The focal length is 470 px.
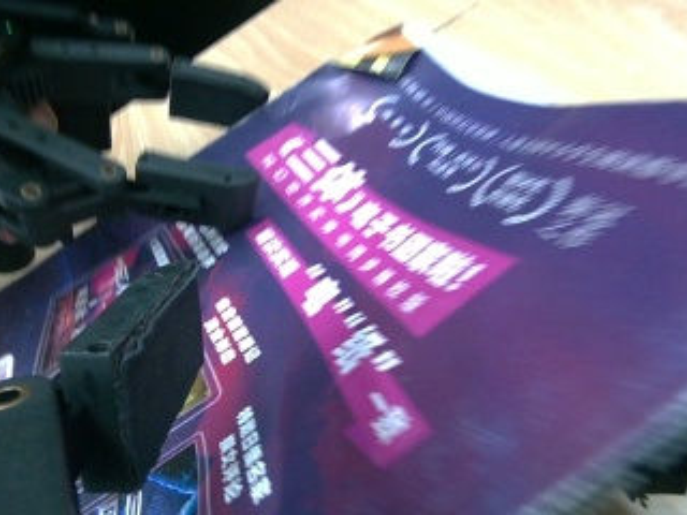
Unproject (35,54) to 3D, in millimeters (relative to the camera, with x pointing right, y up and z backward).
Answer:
(-117, 77, -170)

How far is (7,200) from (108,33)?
0.327ft

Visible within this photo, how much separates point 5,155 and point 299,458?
12.7 centimetres

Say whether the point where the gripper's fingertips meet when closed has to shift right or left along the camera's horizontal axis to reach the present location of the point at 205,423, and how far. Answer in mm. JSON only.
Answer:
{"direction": "left", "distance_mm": 42}

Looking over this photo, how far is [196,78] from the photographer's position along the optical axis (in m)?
0.190

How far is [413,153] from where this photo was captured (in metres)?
0.156

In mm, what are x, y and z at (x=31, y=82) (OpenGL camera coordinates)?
(-117, 66, -169)

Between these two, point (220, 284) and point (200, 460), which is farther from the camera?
point (220, 284)

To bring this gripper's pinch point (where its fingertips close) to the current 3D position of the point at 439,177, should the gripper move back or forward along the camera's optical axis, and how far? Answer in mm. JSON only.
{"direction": "forward", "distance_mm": 34}

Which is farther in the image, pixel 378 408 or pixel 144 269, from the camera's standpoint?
pixel 144 269

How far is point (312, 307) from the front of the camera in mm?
133

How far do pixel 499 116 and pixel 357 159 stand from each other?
0.048 m

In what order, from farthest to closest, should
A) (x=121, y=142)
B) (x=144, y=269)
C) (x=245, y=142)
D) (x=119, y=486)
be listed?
(x=121, y=142), (x=245, y=142), (x=144, y=269), (x=119, y=486)

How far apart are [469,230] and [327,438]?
6.6 centimetres

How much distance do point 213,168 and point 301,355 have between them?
6.9 centimetres

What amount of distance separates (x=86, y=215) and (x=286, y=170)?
0.226ft

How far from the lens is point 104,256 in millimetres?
180

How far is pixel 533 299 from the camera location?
0.107m

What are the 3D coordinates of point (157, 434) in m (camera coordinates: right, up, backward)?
(-0.030, -0.029, -0.074)

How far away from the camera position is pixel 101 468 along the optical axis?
0.066 meters

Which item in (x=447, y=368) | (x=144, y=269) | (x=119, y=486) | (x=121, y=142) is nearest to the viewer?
(x=119, y=486)

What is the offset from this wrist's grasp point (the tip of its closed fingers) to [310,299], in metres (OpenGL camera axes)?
(-0.014, -0.006, -0.023)

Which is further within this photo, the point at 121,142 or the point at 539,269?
the point at 121,142

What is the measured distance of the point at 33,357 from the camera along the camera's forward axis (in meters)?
0.164

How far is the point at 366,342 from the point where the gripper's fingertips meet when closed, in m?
0.017

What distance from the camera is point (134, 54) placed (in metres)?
0.183

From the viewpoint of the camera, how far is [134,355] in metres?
0.066
